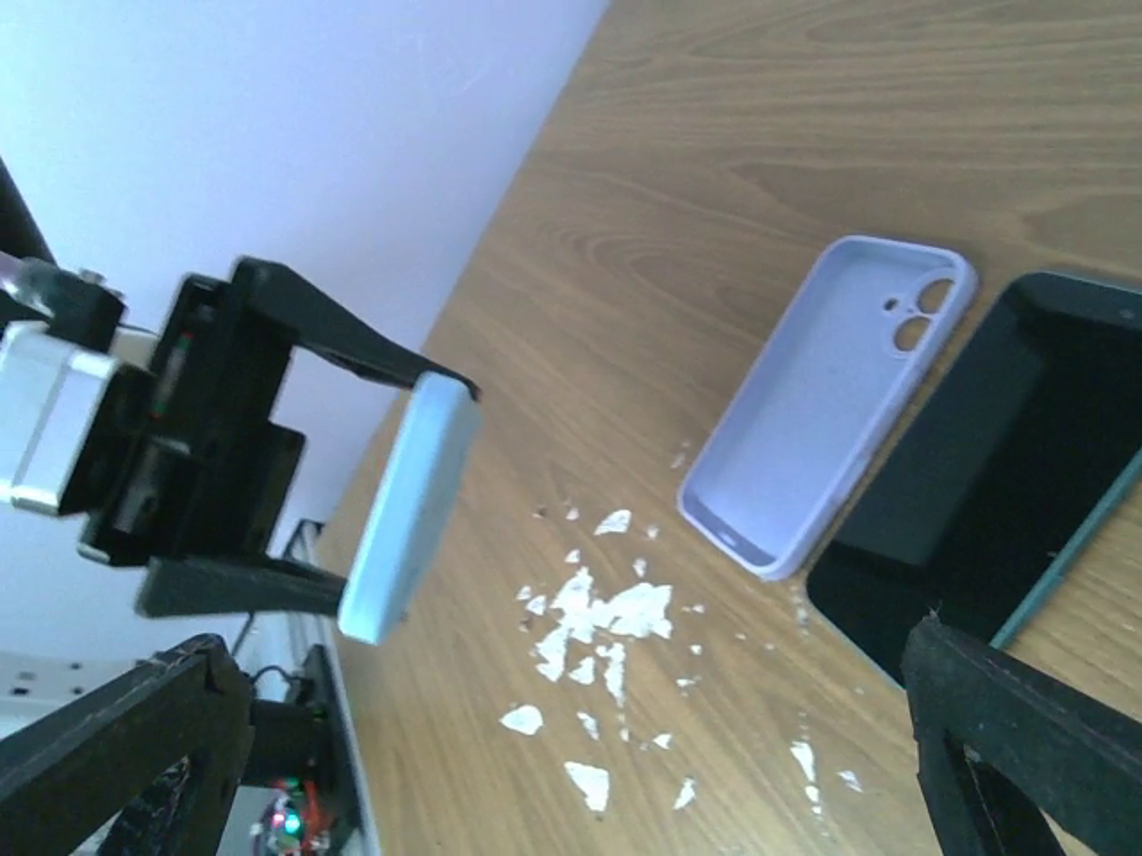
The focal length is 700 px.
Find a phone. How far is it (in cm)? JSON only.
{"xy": [1017, 455], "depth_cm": 22.7}
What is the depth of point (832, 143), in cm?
36.3
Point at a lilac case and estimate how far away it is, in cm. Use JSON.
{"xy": [830, 382], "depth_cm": 30.3}
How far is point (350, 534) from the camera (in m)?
0.693
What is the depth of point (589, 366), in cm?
46.6
